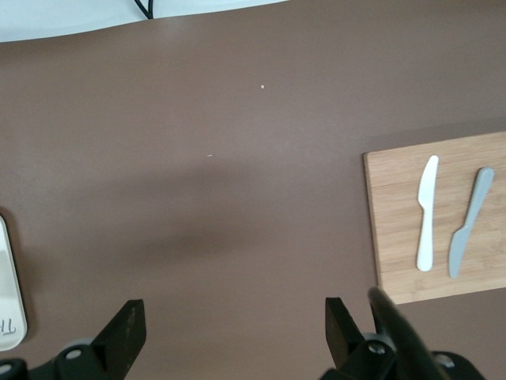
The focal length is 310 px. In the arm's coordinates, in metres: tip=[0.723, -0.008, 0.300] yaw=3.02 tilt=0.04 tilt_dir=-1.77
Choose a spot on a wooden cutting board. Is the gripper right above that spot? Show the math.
Wooden cutting board: at (394, 170)
Going straight down, the gripper lands at: (245, 214)
Offset right in the picture ≈ 0.223 m
Offset up in the picture ≈ 0.065 m
Picture right, in the arm's axes = (cos(yaw), sin(yaw)) = (cos(3.02), sin(3.02)) = (-0.993, 0.121)
Picture up, in the arm's axes = (-sin(yaw), cos(yaw)) = (-0.121, -0.993)
Move = offset right × picture right + offset up × picture up = 0.223 × (-0.993, 0.121) + 0.065 × (-0.121, -0.993) = (-0.229, -0.038) m
Goal = tip + move = (0.723, -0.008) + (-0.229, -0.038) = (0.494, -0.046) m
Length of the move = √((-0.229)² + (-0.038)²) = 0.232 m
Lined up (within 0.02 m)? 0.232 ≥ 0.02, so no
